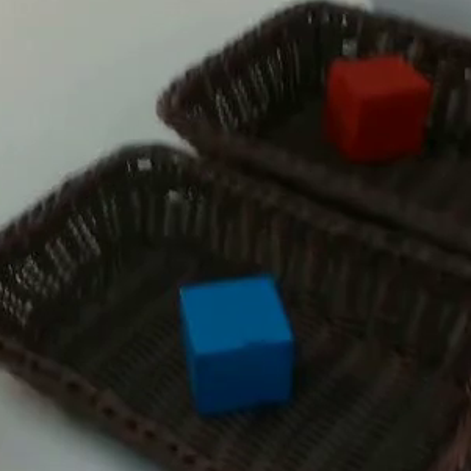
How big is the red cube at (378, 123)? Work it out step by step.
Real size ≈ 6.6 cm
Edge pixels: (378, 57), (378, 160)
Apparent size = 160 - 57 = 103 px
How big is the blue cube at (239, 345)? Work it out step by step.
Real size ≈ 6.7 cm
Edge pixels: (230, 280), (248, 407)
Apparent size = √((248 - 230)² + (407 - 280)²) = 128 px
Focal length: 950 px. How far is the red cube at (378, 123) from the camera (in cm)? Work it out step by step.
Distance = focal length × real size / apparent size = 950 × 6.6 / 103 = 60.9 cm
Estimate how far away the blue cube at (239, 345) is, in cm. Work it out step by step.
Distance = focal length × real size / apparent size = 950 × 6.7 / 128 = 49.7 cm
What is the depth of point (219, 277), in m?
0.572
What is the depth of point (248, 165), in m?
0.565
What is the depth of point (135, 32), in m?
0.821
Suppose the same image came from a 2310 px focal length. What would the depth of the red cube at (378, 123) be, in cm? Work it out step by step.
Distance = focal length × real size / apparent size = 2310 × 6.6 / 103 = 148.0 cm
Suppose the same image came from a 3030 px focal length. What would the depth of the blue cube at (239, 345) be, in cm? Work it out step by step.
Distance = focal length × real size / apparent size = 3030 × 6.7 / 128 = 158.6 cm
